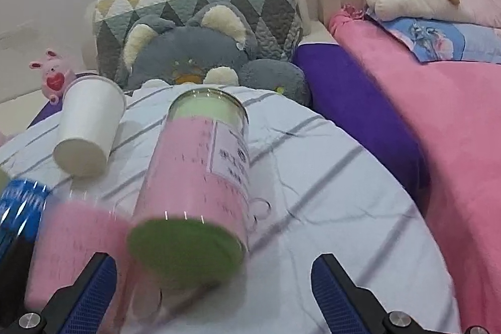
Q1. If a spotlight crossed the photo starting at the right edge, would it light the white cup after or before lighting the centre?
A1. After.

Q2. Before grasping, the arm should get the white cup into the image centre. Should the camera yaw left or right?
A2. Left.

